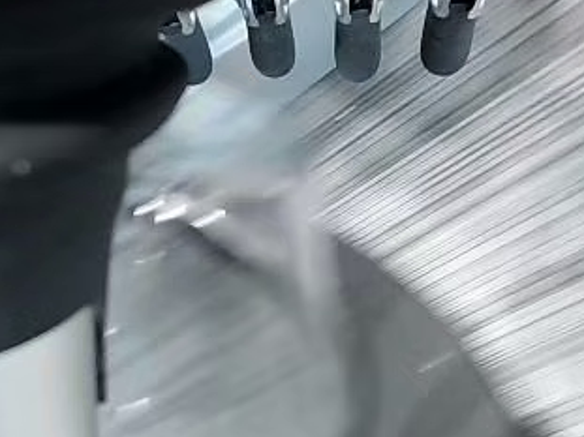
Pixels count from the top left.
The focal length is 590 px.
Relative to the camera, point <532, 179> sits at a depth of 24.4 inches.
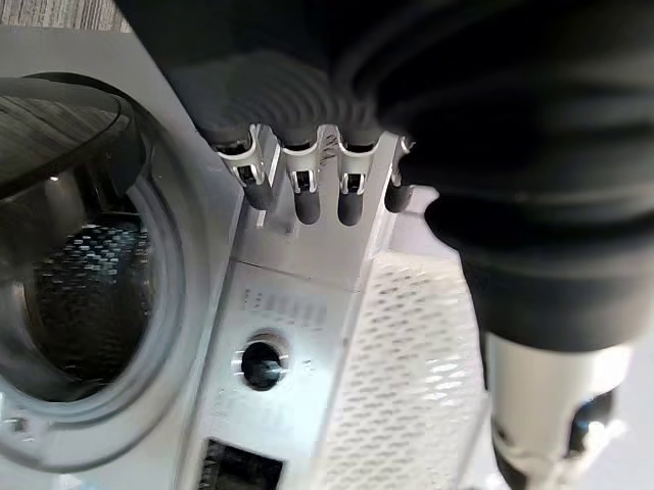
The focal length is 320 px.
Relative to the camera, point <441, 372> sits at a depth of 12.0 inches.
